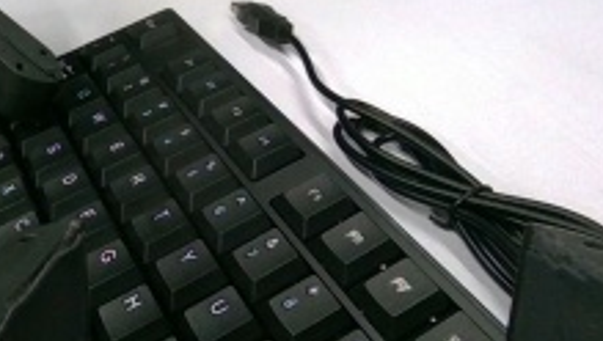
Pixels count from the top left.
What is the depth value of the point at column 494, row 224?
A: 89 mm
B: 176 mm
B
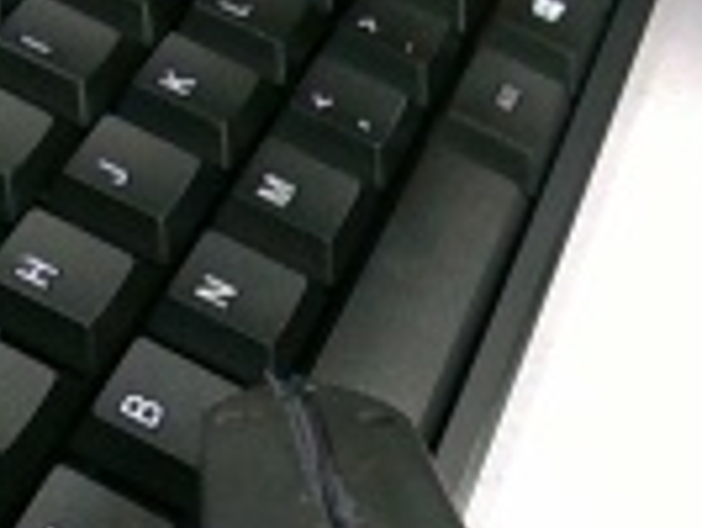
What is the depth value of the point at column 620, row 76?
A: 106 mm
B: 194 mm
B
